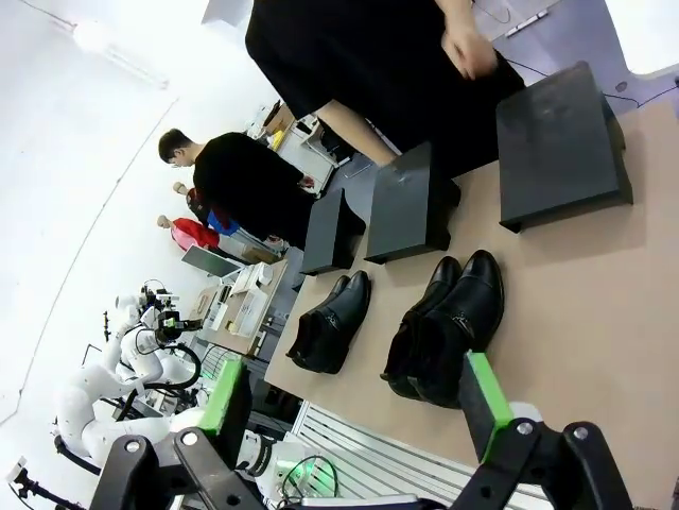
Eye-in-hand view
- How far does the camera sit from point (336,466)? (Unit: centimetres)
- 91.3 centimetres
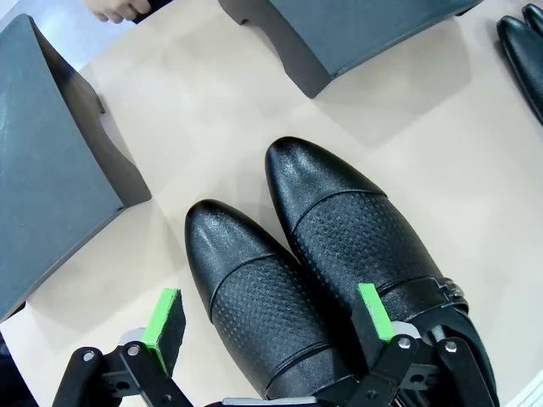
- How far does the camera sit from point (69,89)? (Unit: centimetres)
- 21.4 centimetres
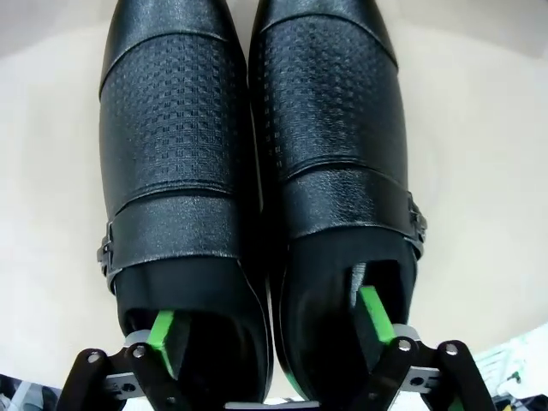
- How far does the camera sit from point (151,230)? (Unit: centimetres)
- 10.6 centimetres
